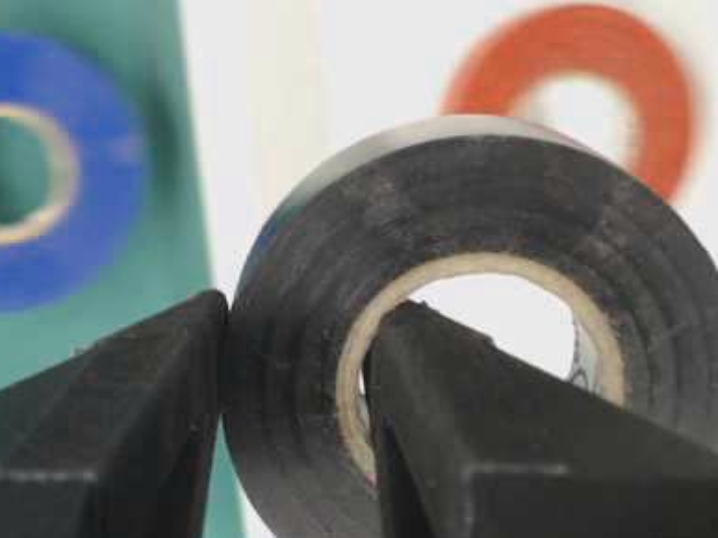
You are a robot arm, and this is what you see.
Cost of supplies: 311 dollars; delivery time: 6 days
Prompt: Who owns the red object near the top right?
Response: Can't tell from the photo

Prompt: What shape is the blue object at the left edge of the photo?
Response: A round ring

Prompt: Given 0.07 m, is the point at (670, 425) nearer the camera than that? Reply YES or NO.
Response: NO

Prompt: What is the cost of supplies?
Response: The supplies cost 311 dollars.

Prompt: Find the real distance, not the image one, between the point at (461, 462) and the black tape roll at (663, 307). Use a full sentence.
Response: The distance separating the point at (461, 462) and the black tape roll at (663, 307) is roughly 0.062 m.

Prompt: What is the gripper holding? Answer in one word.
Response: Tape

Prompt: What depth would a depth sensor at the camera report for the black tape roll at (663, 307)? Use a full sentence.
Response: In camera coordinates, the black tape roll at (663, 307) has a depth of 0.146 m.

